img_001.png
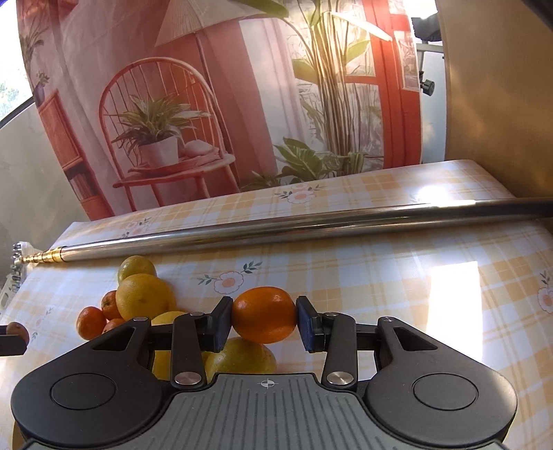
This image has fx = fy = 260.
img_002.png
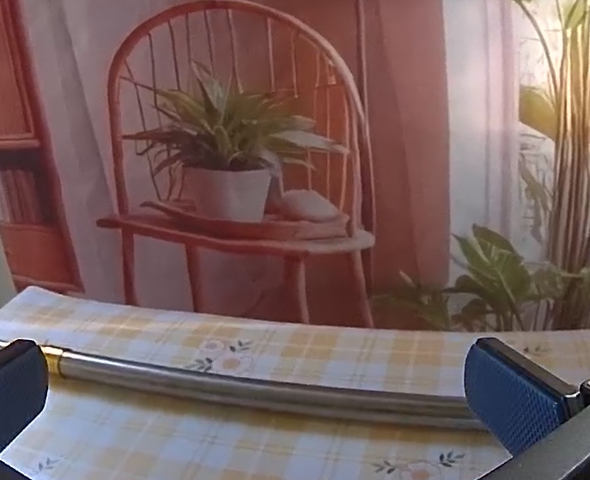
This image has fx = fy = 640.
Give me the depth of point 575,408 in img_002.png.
Approximately 9.3 centimetres
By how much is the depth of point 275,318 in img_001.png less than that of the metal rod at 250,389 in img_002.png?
41.2 centimetres
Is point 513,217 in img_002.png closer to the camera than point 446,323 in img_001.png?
No
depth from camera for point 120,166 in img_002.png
Approximately 100.9 centimetres
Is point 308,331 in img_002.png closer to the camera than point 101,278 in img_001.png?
No
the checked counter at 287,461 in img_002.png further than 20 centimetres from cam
Yes
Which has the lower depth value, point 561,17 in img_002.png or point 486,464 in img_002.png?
Point 486,464 in img_002.png
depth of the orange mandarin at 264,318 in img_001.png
Approximately 12.4 centimetres
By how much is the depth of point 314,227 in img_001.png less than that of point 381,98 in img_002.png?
56.8 centimetres
